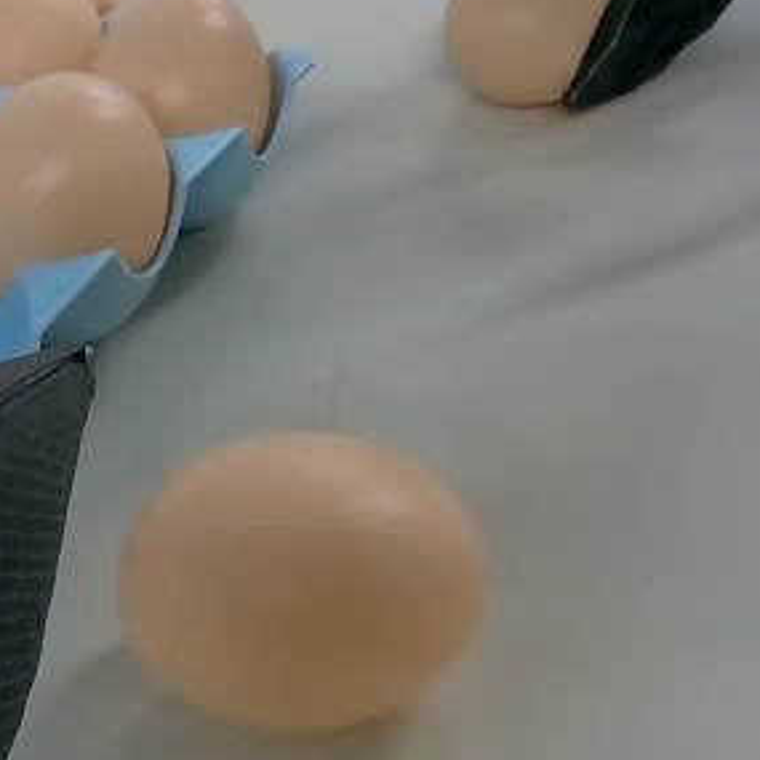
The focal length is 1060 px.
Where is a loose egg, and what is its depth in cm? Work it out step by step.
Position in the image: (300, 577)
Endpoints: (121, 582), (484, 582)
Apparent span = 484 − 121 = 363 px
Physical span ≈ 4.9 cm
Distance from the camera = focal length × physical span / apparent span = 1060 × 4.9 / 363 = 14.3 cm
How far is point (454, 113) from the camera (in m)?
0.27
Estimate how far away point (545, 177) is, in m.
0.25
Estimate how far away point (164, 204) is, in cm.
20.6
